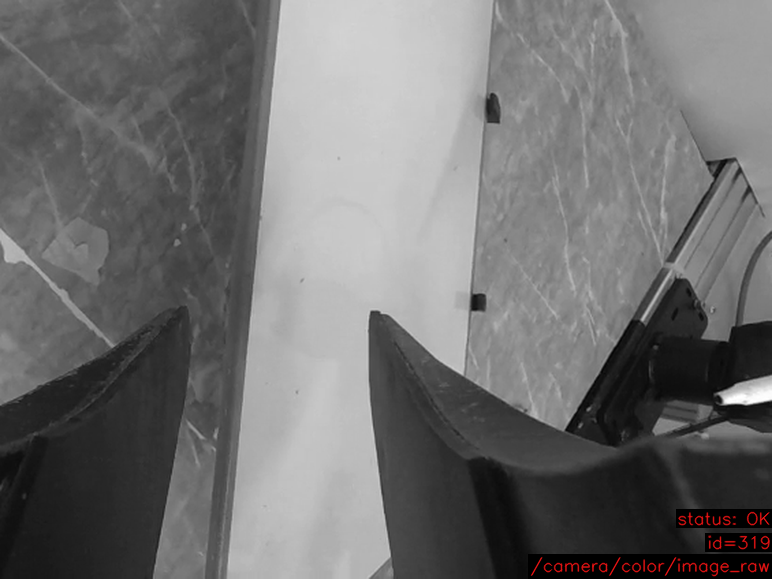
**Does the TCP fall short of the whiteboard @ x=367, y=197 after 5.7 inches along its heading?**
No

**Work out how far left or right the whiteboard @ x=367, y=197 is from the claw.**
1.3 inches right

